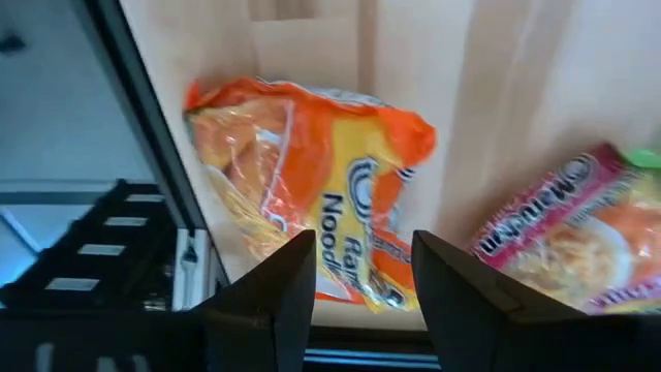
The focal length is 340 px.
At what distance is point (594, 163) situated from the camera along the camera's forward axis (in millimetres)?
147

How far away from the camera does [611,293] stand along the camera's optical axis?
0.159m

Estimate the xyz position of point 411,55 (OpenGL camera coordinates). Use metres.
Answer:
(0.032, 0.056, -0.140)

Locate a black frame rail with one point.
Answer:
[134,259]

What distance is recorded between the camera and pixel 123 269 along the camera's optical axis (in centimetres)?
38.0

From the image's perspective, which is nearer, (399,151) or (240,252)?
(399,151)

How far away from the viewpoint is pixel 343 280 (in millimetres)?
156

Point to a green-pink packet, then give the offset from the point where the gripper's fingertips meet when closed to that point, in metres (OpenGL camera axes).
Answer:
(578, 239), offset (0.105, -0.006, -0.048)

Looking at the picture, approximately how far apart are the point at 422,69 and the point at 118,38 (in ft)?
0.439

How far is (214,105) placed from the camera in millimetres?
142

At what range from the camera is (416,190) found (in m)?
0.185

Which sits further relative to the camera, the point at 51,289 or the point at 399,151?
the point at 51,289

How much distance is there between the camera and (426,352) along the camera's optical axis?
26.5cm

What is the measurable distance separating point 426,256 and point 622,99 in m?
0.128

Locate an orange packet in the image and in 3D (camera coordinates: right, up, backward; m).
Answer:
(310,186), at (-0.010, 0.001, -0.137)

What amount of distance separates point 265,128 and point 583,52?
132 millimetres

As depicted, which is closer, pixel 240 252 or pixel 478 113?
pixel 478 113

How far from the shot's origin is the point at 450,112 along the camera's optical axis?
0.508 ft

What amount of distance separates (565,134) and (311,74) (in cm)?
12.2

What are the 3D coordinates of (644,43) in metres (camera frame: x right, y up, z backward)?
(0.122, 0.057, -0.130)
